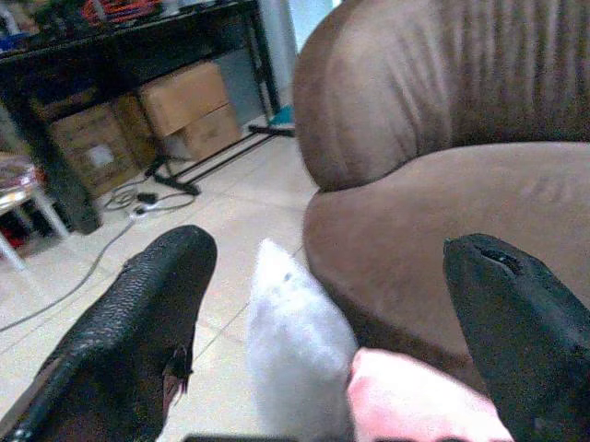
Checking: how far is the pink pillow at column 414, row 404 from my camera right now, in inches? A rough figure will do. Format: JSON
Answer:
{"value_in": 15}
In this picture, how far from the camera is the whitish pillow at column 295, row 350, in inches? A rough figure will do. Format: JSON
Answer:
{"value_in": 18}
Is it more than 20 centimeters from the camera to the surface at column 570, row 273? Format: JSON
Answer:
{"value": true}
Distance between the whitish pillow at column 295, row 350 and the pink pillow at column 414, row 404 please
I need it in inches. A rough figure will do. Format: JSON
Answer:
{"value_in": 6}
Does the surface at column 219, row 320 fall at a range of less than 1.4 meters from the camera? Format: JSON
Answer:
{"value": true}
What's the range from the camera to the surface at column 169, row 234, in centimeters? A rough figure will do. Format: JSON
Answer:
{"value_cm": 9}
